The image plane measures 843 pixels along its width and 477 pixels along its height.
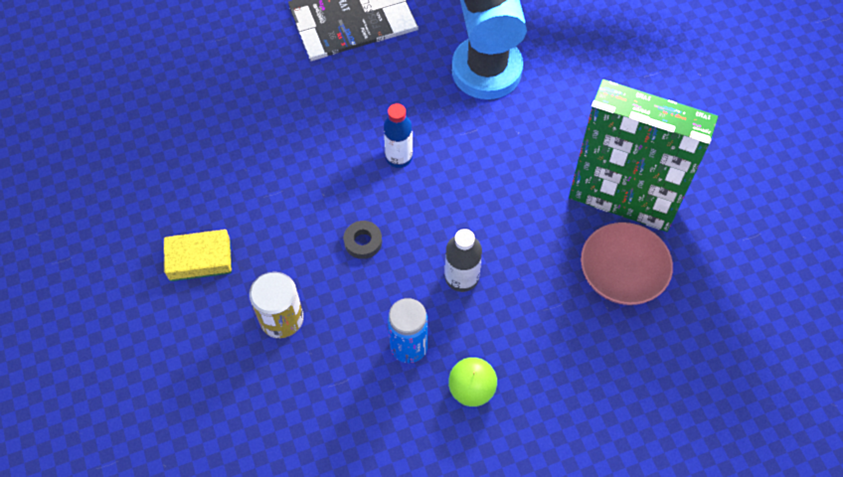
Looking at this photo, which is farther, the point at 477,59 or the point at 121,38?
the point at 121,38

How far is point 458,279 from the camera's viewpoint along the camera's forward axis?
61.97 inches

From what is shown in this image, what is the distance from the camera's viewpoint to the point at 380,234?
1648mm

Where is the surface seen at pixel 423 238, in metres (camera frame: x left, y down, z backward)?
(-0.004, 0.001, -1.665)

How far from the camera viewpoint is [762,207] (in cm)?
169.1

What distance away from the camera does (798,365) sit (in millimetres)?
1550

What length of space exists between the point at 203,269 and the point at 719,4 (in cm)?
115.6

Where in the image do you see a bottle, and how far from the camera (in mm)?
[462, 261], 1524 mm

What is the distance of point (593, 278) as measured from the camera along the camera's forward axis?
1.61 m

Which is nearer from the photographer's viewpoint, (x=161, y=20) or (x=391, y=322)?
(x=391, y=322)

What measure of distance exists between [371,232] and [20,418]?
0.65 meters

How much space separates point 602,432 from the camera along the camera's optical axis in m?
1.50

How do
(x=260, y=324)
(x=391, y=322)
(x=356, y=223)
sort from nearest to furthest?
1. (x=391, y=322)
2. (x=260, y=324)
3. (x=356, y=223)

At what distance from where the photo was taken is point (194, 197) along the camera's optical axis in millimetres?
1708

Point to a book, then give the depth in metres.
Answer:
[349,23], 1.883 metres

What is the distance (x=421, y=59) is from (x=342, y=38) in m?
0.16

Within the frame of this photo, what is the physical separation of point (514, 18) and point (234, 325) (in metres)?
0.71

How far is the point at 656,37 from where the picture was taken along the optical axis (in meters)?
1.88

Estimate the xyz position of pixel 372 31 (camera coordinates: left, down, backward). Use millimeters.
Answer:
(98, -413, -1873)
